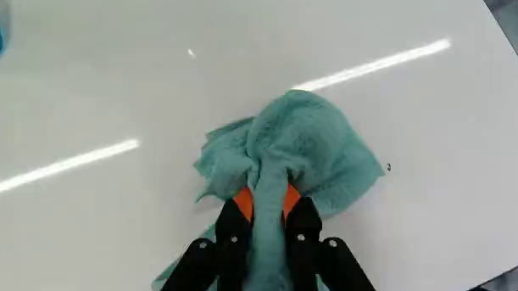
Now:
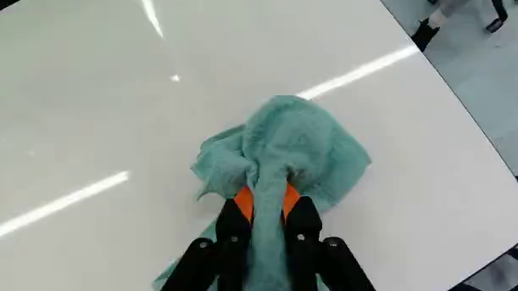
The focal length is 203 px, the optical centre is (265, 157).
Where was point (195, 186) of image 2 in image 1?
hidden
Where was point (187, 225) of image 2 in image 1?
hidden
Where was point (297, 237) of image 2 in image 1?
on the gripper
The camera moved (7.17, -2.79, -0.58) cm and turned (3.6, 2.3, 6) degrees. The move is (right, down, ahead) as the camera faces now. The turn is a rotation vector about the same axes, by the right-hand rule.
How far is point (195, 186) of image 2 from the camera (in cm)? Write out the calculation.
Match in image 1: hidden, so can't triangulate
Estimated depth ≈ 21.9 cm
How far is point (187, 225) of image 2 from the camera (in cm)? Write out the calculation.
Match in image 1: hidden, so can't triangulate
Estimated depth ≈ 21.0 cm
